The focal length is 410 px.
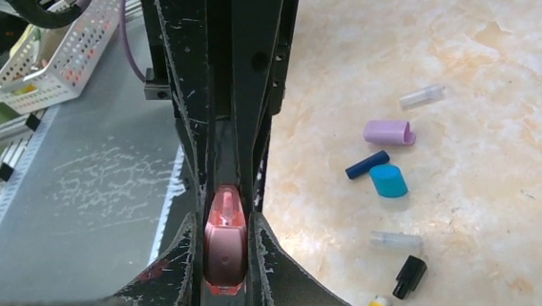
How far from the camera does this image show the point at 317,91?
500mm

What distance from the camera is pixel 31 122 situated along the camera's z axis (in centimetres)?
77.0

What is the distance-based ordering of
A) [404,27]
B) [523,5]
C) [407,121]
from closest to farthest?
[407,121]
[523,5]
[404,27]

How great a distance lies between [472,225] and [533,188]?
5.3 cm

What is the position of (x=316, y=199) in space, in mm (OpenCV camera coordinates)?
(44, 46, 408)

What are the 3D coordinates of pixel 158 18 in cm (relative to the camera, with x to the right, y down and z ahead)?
(-5.0, -5.9, 18.0)

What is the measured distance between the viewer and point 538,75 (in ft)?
1.261

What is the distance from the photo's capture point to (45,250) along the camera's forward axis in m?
0.539

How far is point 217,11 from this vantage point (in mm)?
173

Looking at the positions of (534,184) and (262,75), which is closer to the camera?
(262,75)

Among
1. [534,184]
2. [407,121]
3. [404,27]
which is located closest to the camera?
[534,184]

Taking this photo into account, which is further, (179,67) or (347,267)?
(347,267)

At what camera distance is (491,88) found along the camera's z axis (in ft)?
1.307

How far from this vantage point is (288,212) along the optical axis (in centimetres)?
41.3

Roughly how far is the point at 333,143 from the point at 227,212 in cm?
30.9

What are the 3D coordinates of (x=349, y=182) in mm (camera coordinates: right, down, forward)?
(75, 29, 404)

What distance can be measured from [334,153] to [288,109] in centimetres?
9.9

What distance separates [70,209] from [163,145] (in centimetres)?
16.7

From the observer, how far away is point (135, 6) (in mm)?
906

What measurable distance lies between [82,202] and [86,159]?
0.293 ft

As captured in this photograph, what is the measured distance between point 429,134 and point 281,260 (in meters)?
0.333

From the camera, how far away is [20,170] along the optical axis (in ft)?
2.326

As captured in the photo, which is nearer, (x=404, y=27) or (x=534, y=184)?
(x=534, y=184)
